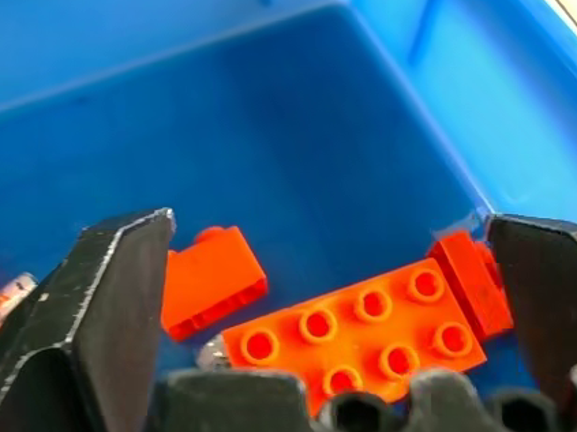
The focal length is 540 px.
Question: For this image, determine the depth of the point at 101,409. Measure in millimeters. No need to be exact. Don't use digits.
Answer: sixty-two millimetres

Question: How far from the camera would you say the point at 329,82 is? Measure in millimeters. No need to be exact. Don't use digits.
Answer: one hundred ninety millimetres

Question: How far does the point at 435,323 lie from the point of view of this shot? Measure in millimeters. No need to be exact. Don't use digits.
Answer: one hundred twenty-eight millimetres

